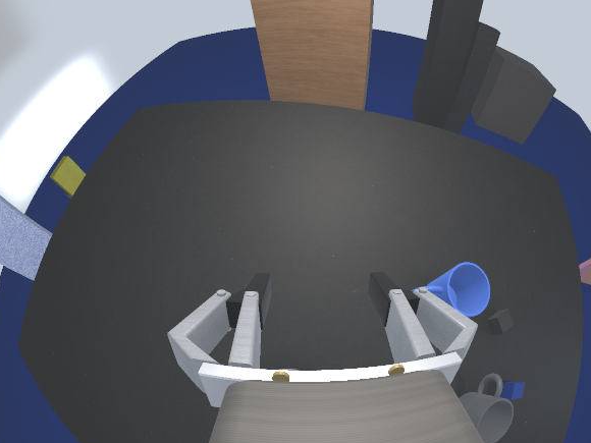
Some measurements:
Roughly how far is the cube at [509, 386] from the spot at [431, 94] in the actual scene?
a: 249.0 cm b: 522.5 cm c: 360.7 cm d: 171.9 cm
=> d: 171.9 cm
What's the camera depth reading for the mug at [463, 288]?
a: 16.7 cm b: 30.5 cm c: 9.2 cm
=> b: 30.5 cm
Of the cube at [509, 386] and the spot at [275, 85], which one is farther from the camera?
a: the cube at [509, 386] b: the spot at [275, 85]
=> b: the spot at [275, 85]
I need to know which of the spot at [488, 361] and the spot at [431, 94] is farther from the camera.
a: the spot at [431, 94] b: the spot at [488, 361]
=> a: the spot at [431, 94]
